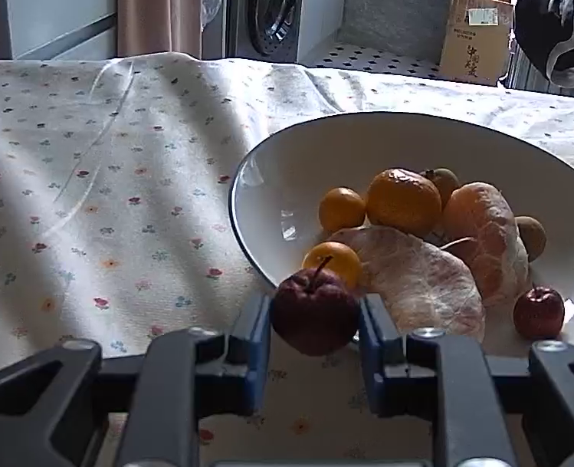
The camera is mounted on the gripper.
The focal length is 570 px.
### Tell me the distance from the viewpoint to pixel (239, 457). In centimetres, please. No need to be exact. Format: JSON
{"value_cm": 19}

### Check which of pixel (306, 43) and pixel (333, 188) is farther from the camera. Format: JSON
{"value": "pixel (306, 43)"}

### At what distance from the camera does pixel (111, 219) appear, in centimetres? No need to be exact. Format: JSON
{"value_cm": 30}

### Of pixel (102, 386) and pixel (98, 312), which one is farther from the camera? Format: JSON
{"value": "pixel (98, 312)"}

